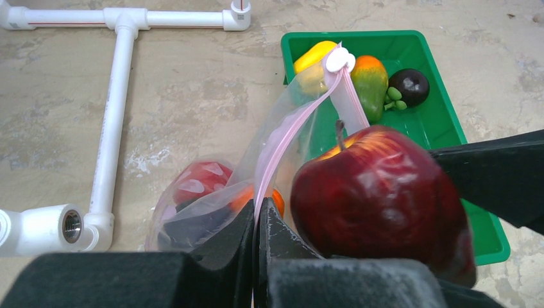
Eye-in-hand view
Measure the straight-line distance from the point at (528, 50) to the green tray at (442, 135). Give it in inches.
13.9 inches
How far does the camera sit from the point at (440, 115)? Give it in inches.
16.7 inches
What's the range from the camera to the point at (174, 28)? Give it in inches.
19.3 inches
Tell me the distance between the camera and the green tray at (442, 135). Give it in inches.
16.7 inches
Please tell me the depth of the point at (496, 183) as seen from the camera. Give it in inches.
4.8 inches
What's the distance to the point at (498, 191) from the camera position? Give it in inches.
4.9 inches
